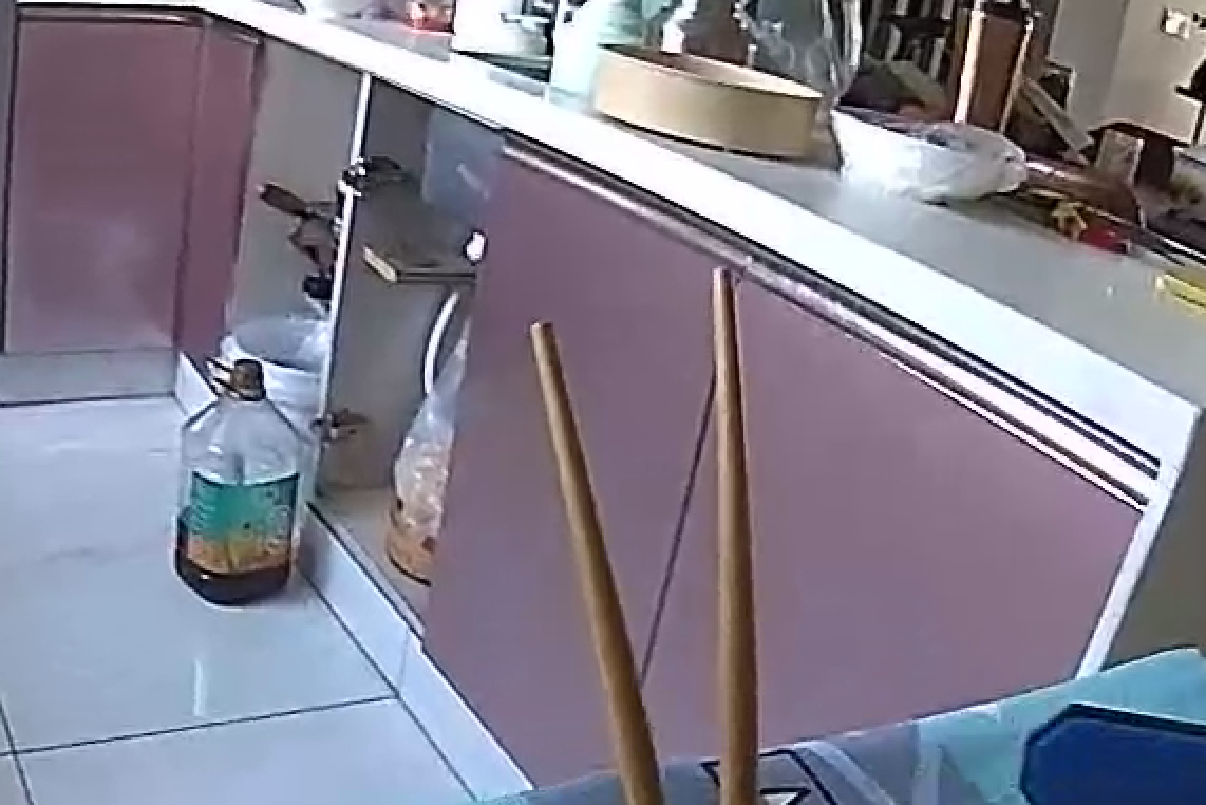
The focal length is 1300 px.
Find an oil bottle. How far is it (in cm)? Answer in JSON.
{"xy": [229, 512], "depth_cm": 168.0}
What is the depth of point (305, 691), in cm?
159.3
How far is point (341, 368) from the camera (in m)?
1.703
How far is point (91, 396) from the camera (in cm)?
226.7
